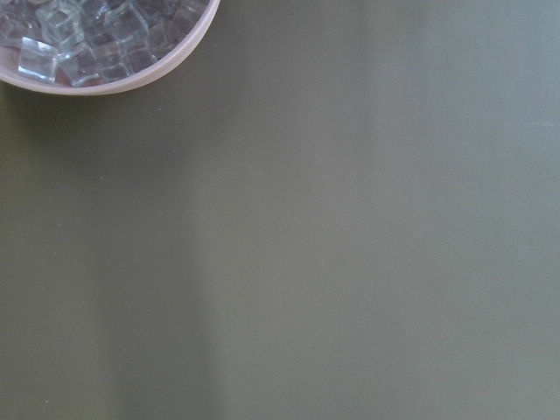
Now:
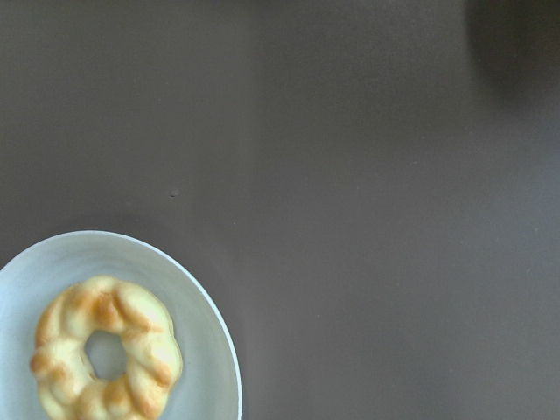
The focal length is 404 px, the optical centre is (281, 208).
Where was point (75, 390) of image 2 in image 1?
out of view
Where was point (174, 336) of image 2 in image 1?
out of view
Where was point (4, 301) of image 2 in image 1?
out of view
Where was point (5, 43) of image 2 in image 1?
out of view
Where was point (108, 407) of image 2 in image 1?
out of view
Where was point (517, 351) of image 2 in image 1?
[53, 307]
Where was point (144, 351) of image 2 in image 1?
out of view
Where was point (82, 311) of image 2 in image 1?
out of view
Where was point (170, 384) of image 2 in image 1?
out of view
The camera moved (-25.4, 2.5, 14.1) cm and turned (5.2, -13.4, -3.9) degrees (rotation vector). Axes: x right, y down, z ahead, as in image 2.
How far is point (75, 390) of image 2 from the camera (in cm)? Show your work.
Match in image 1: out of view, so can't triangulate
Estimated depth ≈ 26.0 cm
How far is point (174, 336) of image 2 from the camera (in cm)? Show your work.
Match in image 1: out of view, so can't triangulate
Estimated depth ≈ 27.0 cm
